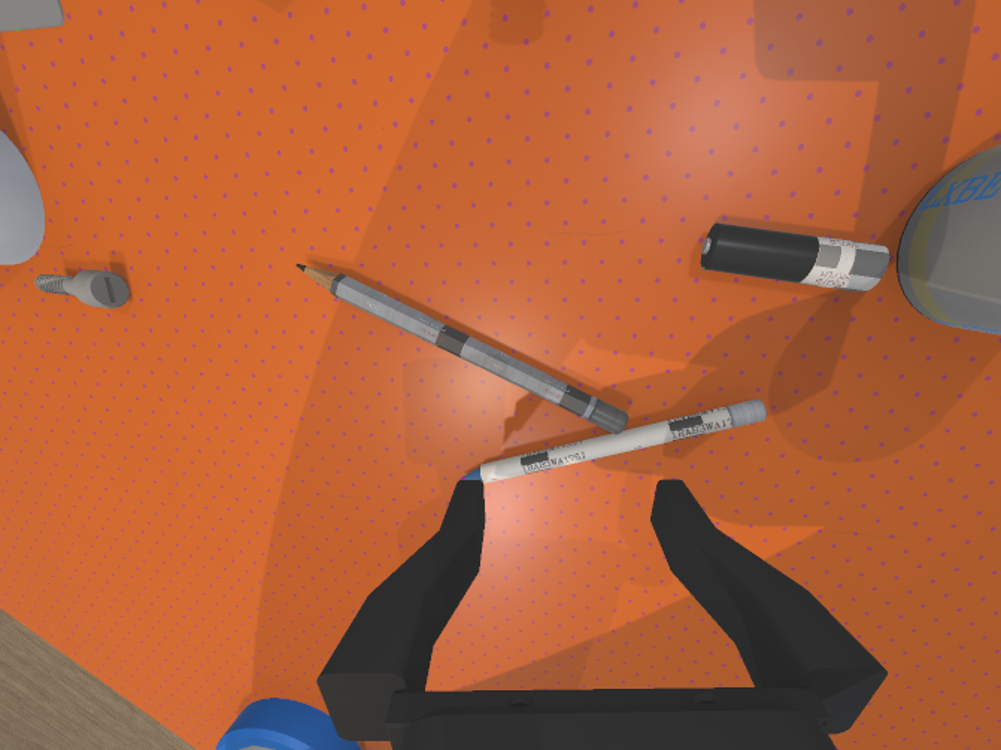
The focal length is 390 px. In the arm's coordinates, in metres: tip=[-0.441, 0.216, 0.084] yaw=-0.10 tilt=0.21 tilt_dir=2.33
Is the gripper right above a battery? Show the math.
Battery: at (794, 257)
Where the gripper would land: (572, 463)
Error right in the image ≈ 0.064 m
Error up in the image ≈ 0.083 m
Image right, in the arm's axes = (cos(yaw), sin(yaw)) = (cos(-0.10), sin(-0.10)) = (0.995, -0.100)
Image up, in the arm's axes = (-sin(yaw), cos(yaw)) = (0.100, 0.995)
Move = error right · image right + error up · image up = 0.064 · (0.995, -0.100) + 0.083 · (0.100, 0.995) = (0.072, 0.076) m
New position = tip + move = (-0.441, 0.216) + (0.072, 0.076) = (-0.369, 0.292) m
Distance to move = √(0.072² + 0.076²) = 0.105 m
Lined up (within 0.02 m)? 0.105 ≥ 0.02, so no
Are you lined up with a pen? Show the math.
Pen: at (622, 442)
Where the gripper would land: (572, 463)
Error right in the image ≈ 0.019 m
Error up in the image ≈ 0.016 m
Image right, in the arm's axes = (cos(yaw), sin(yaw)) = (cos(-0.10), sin(-0.10)) = (0.995, -0.100)
Image up, in the arm's axes = (-sin(yaw), cos(yaw)) = (0.100, 0.995)
Move = error right · image right + error up · image up = 0.019 · (0.995, -0.100) + 0.016 · (0.100, 0.995) = (0.021, 0.014) m
New position = tip + move = (-0.441, 0.216) + (0.021, 0.014) = (-0.420, 0.230) m
Distance to move = √(0.021² + 0.014²) = 0.025 m
Lined up (within 0.02 m)? 0.025 ≥ 0.02, so no
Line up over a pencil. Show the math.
Pencil: at (470, 349)
Where the gripper would land: (572, 463)
Error right in the image ≈ -0.039 m
Error up in the image ≈ 0.050 m
Image right, in the arm's axes = (cos(yaw), sin(yaw)) = (cos(-0.10), sin(-0.10)) = (0.995, -0.100)
Image up, in the arm's axes = (-sin(yaw), cos(yaw)) = (0.100, 0.995)
Move = error right · image right + error up · image up = -0.039 · (0.995, -0.100) + 0.050 · (0.100, 0.995) = (-0.034, 0.054) m
New position = tip + move = (-0.441, 0.216) + (-0.034, 0.054) = (-0.475, 0.270) m
Distance to move = √((-0.034)² + 0.054²) = 0.064 m
Lined up to begin with (within 0.02 m)? 0.064 ≥ 0.02, so no
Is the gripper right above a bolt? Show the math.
Bolt: at (88, 287)
Where the gripper would land: (572, 463)
Error right in the image ≈ -0.194 m
Error up in the image ≈ 0.071 m
Image right, in the arm's axes = (cos(yaw), sin(yaw)) = (cos(-0.10), sin(-0.10)) = (0.995, -0.100)
Image up, in the arm's axes = (-sin(yaw), cos(yaw)) = (0.100, 0.995)
Move = error right · image right + error up · image up = -0.194 · (0.995, -0.100) + 0.071 · (0.100, 0.995) = (-0.186, 0.090) m
New position = tip + move = (-0.441, 0.216) + (-0.186, 0.090) = (-0.627, 0.306) m
Distance to move = √((-0.186)² + 0.090²) = 0.207 m
Lined up (within 0.02 m)? 0.207 ≥ 0.02, so no
